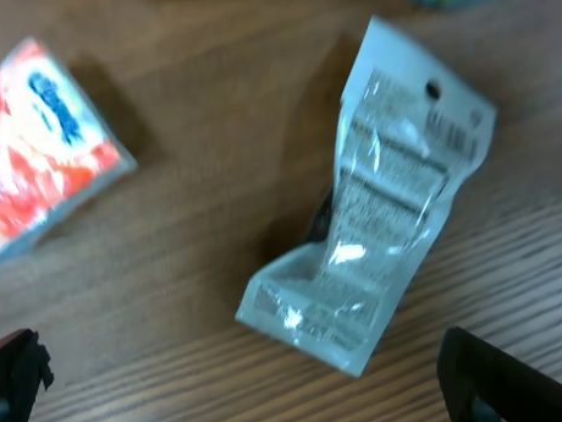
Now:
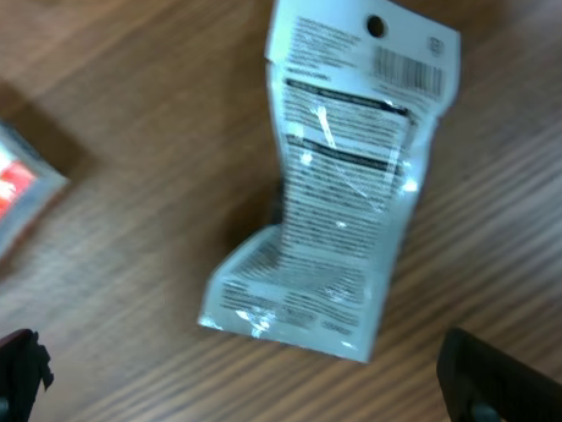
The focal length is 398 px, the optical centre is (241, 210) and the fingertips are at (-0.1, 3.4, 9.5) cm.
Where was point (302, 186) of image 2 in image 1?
[347, 215]
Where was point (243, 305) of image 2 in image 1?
[273, 308]
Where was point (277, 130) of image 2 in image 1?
[337, 162]
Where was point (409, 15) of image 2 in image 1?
[463, 86]
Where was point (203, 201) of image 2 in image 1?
[250, 208]
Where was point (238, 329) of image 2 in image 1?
[265, 328]
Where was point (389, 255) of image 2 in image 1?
[401, 288]
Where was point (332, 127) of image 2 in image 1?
[381, 170]
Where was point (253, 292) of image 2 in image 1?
[283, 298]
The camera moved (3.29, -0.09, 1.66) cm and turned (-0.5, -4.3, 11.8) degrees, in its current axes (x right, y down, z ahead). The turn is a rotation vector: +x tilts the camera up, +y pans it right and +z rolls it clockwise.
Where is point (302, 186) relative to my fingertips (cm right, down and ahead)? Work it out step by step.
Same point in image 1: (347, 215)
Lens distortion: small
With the camera's turn undone = (347, 215) rotated by (0.5, 4.3, -11.8) degrees = (378, 186)
Parallax in x = 378 − 302 = 76 px
Pixels from centre = 378 − 241 = 137 px
Depth = (focal length × move right − pixels from centre × move ahead) ÷ parallax = (398 × 3.29 − 137 × 1.66) ÷ 76 = (1309.42 − 227.42) ÷ 76 = 1082 ÷ 76 = 14.2 cm
Right of the camera = (x − centre x) × depth ÷ focal length = (302 − 241) × 14.2 ÷ 398 = 2.2 cm
Down from the camera = (y − centre y) × depth ÷ focal length = (186 − 210) × 14.2 ÷ 398 = -0.9 cm
Offset = (right, down, depth) − fingertips = (2.2, -0.9, 14.2) − (-0.1, 3.4, 9.5) = (2.3, -4.3, 4.7) cm
Between the fingers? no
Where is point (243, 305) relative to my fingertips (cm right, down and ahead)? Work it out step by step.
Same point in image 1: (273, 308)
Lens distortion: small
With the camera's turn undone = (273, 308) rotated by (0.5, 4.3, -11.8) degrees = (322, 294)
Parallax in x = 322 − 243 = 79 px
Pixels from centre = 322 − 241 = 81 px
Depth = (focal length × move right − pixels from centre × move ahead) ÷ parallax = (398 × 3.29 − 81 × 1.66) ÷ 79 = (1309.42 − 134.46) ÷ 79 = 1174.96 ÷ 79 = 14.9 cm
Right of the camera = (x − centre x) × depth ÷ focal length = (243 − 241) × 14.9 ÷ 398 = 0.1 cm
Down from the camera = (y − centre y) × depth ÷ focal length = (305 − 210) × 14.9 ÷ 398 = 3.6 cm
Offset = (right, down, depth) − fingertips = (0.1, 3.6, 14.9) − (-0.1, 3.4, 9.5) = (0.2, 0.2, 5.4) cm
Between the fingers? no
